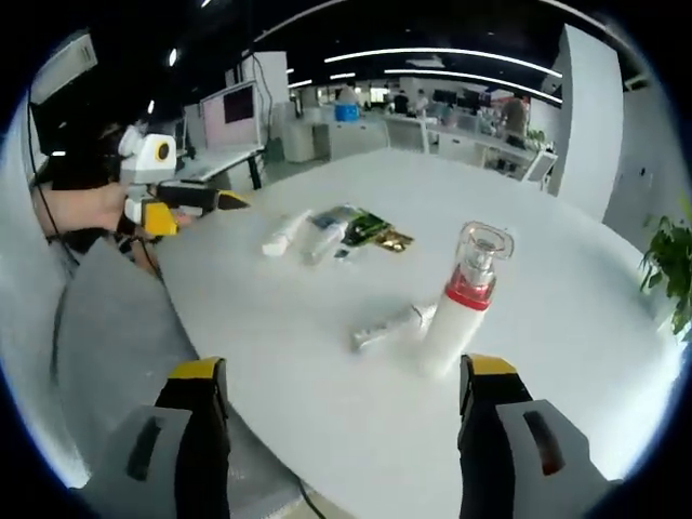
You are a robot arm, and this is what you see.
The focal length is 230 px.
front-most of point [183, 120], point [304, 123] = point [183, 120]
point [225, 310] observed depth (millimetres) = 305
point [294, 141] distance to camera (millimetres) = 3252
